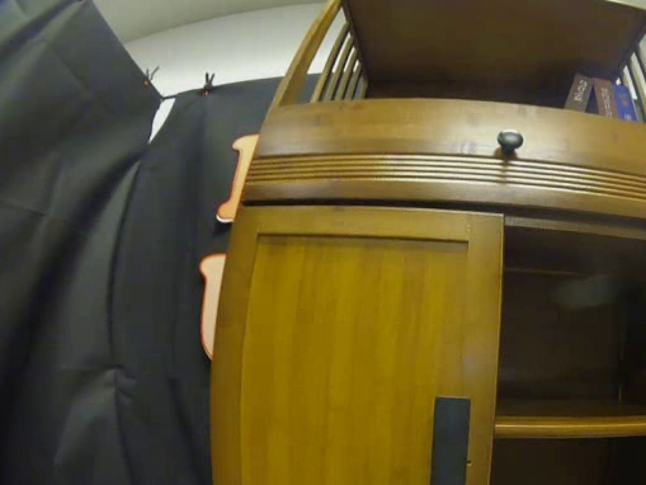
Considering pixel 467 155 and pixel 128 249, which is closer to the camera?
pixel 467 155

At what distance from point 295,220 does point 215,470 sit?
1.012ft

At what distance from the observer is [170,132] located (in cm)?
126.9

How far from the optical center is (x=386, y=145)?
439 mm

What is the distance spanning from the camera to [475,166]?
1.306ft

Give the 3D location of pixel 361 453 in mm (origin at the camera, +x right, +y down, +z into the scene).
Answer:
(25, 222, 333)

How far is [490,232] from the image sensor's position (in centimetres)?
36.6

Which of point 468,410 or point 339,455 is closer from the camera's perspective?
point 468,410

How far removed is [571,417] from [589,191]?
28.8cm

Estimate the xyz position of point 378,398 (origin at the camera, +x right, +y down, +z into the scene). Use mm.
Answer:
(46, 161, 345)

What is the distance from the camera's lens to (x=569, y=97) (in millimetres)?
606

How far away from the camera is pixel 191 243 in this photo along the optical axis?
110.8 cm

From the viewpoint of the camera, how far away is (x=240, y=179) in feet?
3.613

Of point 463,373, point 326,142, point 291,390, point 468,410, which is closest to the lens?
point 468,410

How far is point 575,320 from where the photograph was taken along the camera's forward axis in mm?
609

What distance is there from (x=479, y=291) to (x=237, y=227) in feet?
0.866

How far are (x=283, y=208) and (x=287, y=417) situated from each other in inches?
9.40

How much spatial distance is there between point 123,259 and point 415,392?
986 millimetres

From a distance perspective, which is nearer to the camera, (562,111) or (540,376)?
(562,111)

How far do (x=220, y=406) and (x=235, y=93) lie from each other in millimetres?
1215

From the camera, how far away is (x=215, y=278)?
1.012m

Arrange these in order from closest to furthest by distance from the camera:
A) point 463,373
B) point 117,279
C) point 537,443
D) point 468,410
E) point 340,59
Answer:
point 468,410 → point 463,373 → point 537,443 → point 340,59 → point 117,279

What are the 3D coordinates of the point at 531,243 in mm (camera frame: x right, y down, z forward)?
(239, -6, 429)
